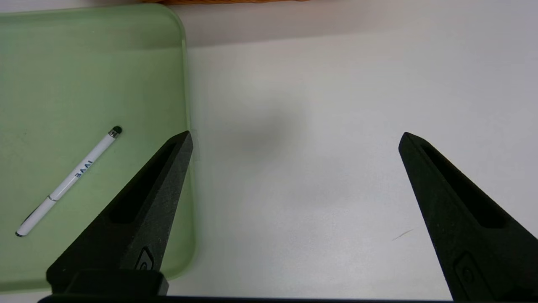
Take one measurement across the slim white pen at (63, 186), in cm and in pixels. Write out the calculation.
Physical size ≈ 14.1 cm
Edges: (17, 236), (119, 126)
Apparent size = √((119 - 17)² + (236 - 126)²) = 150 px
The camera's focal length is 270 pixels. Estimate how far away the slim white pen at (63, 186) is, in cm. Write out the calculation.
Distance = focal length × physical size / apparent size = 270 × 14.1 / 150 = 25.4 cm
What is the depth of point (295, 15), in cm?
28.5
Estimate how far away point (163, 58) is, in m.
0.279
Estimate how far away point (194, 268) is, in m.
0.266
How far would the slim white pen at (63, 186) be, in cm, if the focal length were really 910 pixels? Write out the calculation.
Distance = focal length × physical size / apparent size = 910 × 14.1 / 150 = 85.5 cm
